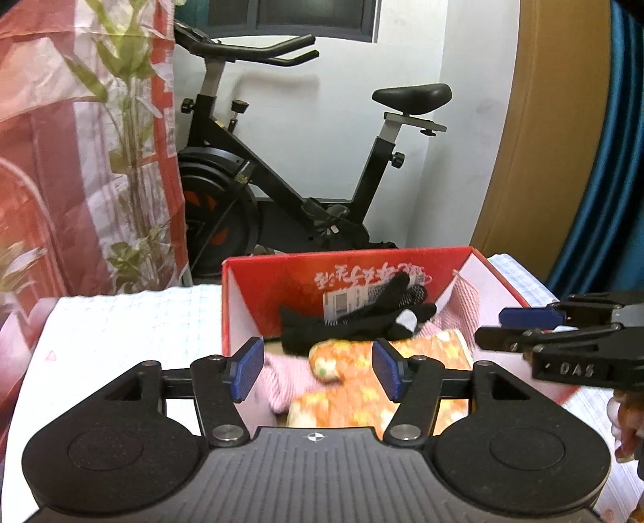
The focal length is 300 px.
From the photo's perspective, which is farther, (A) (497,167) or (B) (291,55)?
(B) (291,55)

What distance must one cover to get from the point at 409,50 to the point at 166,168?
96.4cm

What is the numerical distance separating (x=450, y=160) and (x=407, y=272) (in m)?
0.808

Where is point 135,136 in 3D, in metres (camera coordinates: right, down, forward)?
(-0.415, -0.309, 0.547)

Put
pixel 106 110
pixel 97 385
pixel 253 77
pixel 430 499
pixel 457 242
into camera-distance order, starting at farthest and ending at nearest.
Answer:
pixel 253 77 > pixel 457 242 > pixel 106 110 > pixel 97 385 > pixel 430 499

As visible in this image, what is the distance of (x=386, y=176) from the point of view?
1.195 meters

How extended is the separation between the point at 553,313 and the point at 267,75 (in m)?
1.154

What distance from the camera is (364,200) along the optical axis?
0.956 metres

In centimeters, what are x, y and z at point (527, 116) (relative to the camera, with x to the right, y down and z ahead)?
(47.0, -34.8, 48.2)

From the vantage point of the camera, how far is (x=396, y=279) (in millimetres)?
336

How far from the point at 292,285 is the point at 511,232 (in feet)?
2.112

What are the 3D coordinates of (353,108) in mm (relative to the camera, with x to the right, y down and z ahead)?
(139, -628, 1034)

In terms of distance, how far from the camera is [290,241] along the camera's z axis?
3.689ft

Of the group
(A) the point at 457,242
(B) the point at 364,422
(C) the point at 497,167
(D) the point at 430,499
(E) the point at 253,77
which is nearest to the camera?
(D) the point at 430,499

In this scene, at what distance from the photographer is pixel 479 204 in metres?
0.748

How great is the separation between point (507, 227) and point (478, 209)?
0.410 ft

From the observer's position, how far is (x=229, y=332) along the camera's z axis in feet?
0.706

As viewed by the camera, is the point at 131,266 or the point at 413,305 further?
the point at 131,266

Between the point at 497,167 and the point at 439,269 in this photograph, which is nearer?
the point at 439,269

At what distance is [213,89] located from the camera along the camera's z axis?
75.0cm

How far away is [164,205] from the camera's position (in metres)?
0.740

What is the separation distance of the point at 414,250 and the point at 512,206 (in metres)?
0.492

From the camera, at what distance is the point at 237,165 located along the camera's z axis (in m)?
0.887
